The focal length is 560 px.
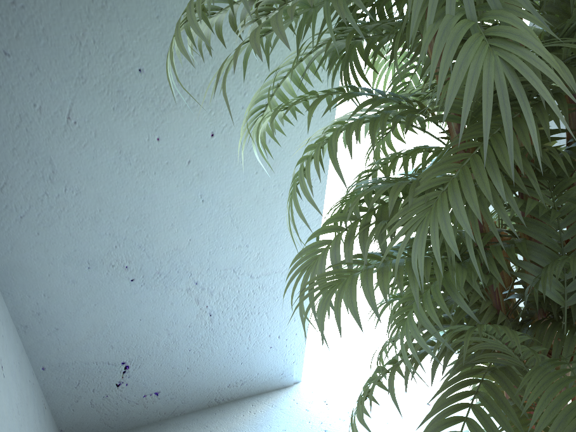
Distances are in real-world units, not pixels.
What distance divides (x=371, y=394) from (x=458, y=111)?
53 cm

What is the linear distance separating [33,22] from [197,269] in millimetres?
1018

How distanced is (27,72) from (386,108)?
994mm

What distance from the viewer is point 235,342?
244 centimetres

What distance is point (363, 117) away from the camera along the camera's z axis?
33.9 inches

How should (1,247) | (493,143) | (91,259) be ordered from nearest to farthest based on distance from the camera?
(493,143)
(1,247)
(91,259)

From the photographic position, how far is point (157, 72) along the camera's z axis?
1530mm

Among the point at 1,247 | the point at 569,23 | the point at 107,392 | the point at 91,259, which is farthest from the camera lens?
the point at 107,392

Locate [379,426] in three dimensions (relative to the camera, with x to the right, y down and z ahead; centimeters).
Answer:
(37, 85, 228)

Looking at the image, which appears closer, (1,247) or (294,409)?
(1,247)

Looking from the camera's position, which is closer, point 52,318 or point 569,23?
point 569,23

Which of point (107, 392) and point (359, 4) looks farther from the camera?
point (107, 392)

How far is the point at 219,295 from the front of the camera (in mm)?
2206

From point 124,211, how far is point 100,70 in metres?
0.49

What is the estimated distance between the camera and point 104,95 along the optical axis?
1524 millimetres

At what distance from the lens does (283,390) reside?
2770 mm

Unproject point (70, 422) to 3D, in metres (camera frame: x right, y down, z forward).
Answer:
(-0.93, 0.88, 2.42)

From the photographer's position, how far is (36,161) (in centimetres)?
158

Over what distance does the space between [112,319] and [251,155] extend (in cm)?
83

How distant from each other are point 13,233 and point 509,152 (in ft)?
5.20

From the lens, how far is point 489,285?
2.98 ft

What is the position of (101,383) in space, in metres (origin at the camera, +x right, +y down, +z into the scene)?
(-0.76, 0.69, 2.32)

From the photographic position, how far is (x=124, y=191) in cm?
174
